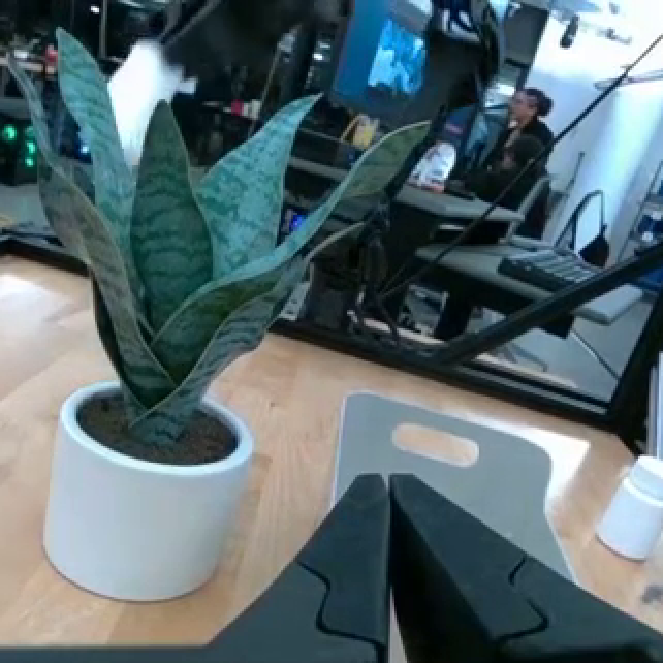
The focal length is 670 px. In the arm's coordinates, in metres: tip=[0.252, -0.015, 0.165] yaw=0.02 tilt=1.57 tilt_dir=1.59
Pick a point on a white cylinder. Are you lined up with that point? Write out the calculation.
White cylinder: at (141, 515)
Where the gripper would land if lowered vertically: below the image
Gap right in the image ≈ -0.057 m
Gap up in the image ≈ 0.165 m
Image right, in the arm's axes = (cos(yaw), sin(yaw)) = (cos(0.02), sin(0.02)) = (1.000, 0.020)
Image up, in the arm's axes = (-sin(yaw), cos(yaw)) = (-0.020, 1.000)
Move = gap right × image right + gap up × image up = -0.057 × (1.000, 0.020) + 0.165 × (-0.020, 1.000) = (-0.060, 0.164) m
Goal = tip + move = (0.252, -0.015) + (-0.060, 0.164) = (0.192, 0.149) m
Length of the move = √((-0.060)² + 0.164²) = 0.175 m
Lined up (within 0.02 m)? 0.175 ≥ 0.02, so no
